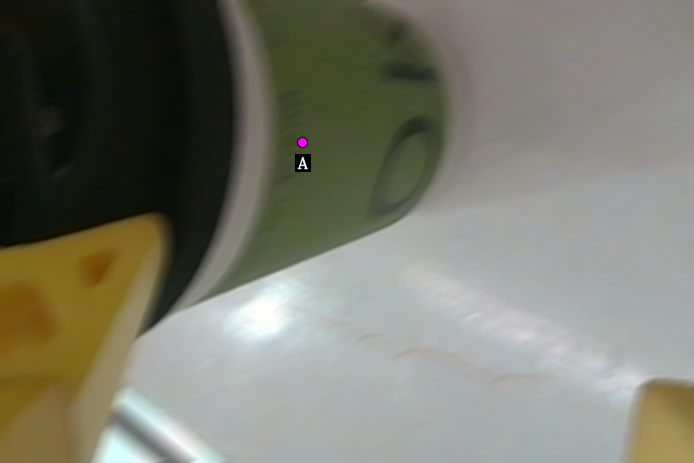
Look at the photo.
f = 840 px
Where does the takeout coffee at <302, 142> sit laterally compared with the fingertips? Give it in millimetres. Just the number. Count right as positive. -9
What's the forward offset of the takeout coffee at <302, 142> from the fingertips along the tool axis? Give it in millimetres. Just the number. 71
